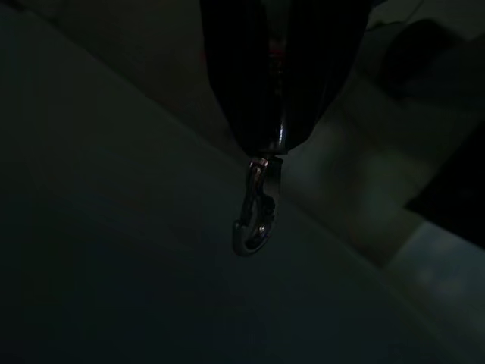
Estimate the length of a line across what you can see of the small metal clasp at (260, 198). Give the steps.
Physical size ≈ 3.3 cm
Edges: (245, 256), (271, 158)
Size in pixels = sqrt((271 - 245)^2 + (256 - 158)^2) = 101 px
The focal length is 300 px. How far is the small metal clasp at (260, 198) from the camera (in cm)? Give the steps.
Depth = focal length * physical size / size in pixels = 300 * 3.3 / 101 = 9.8 cm
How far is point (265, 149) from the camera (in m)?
0.093
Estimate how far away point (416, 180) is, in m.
0.867
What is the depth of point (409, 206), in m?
0.887
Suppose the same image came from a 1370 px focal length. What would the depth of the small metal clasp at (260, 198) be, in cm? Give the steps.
Depth = focal length * physical size / size in pixels = 1370 * 3.3 / 101 = 44.8 cm
